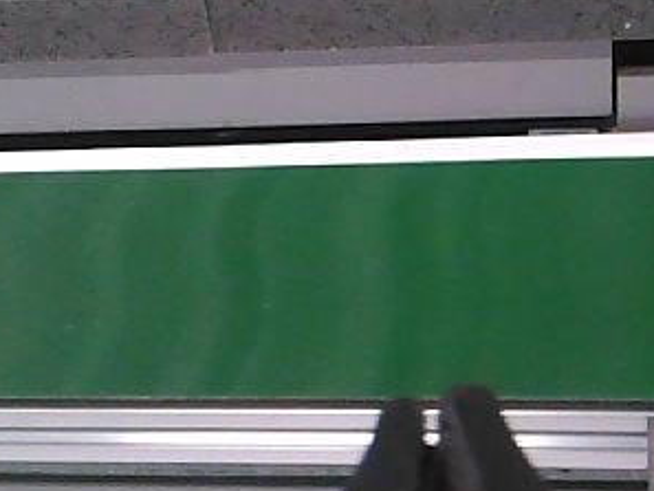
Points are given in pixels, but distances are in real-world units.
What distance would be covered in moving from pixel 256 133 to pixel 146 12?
0.311 feet

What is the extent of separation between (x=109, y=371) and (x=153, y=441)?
0.089ft

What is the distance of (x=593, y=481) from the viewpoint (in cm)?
31.5

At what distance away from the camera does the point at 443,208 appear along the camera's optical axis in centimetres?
39.5

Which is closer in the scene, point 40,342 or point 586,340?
point 586,340

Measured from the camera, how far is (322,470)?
32.2cm

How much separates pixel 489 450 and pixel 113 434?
24.2 centimetres

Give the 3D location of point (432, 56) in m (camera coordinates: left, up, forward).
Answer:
(-0.058, 0.105, 0.593)

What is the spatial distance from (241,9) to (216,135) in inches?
3.47

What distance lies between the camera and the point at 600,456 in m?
0.297

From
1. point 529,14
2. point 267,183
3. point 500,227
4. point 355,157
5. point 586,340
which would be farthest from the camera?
point 355,157

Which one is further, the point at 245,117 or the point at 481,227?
the point at 245,117

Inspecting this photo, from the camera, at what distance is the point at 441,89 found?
0.605 meters

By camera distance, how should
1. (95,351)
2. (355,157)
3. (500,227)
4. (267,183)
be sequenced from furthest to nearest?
1. (355,157)
2. (267,183)
3. (500,227)
4. (95,351)

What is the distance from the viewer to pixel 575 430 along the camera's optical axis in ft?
0.967

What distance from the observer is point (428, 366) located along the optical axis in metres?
0.316

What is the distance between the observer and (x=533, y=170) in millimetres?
411

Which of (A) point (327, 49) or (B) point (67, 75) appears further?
(B) point (67, 75)

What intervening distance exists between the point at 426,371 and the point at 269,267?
3.25 inches

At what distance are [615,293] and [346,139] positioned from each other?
323mm

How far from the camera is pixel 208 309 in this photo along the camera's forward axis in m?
0.358

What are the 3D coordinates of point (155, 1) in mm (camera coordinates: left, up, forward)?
(93, 134, 597)

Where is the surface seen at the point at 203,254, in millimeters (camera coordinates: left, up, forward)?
(43, -3, 389)
